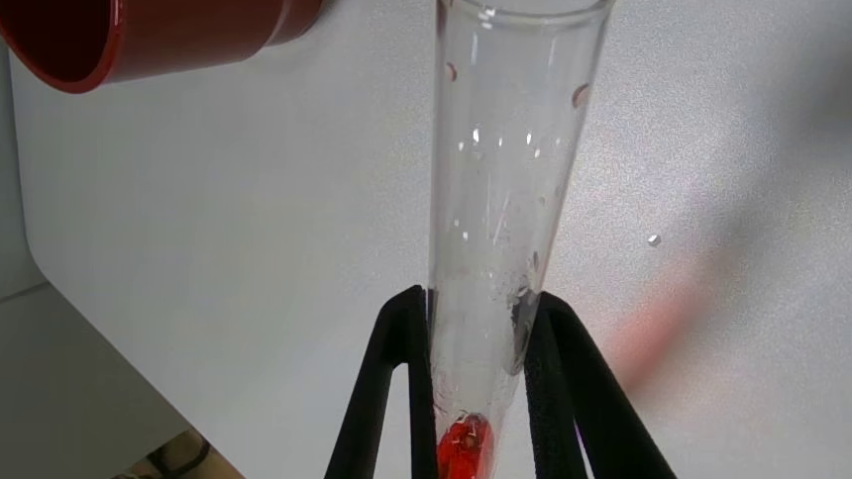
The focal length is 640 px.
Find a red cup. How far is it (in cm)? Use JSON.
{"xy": [143, 25], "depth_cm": 18.0}
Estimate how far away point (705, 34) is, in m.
0.17
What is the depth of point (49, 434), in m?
0.67
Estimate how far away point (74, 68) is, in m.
0.20
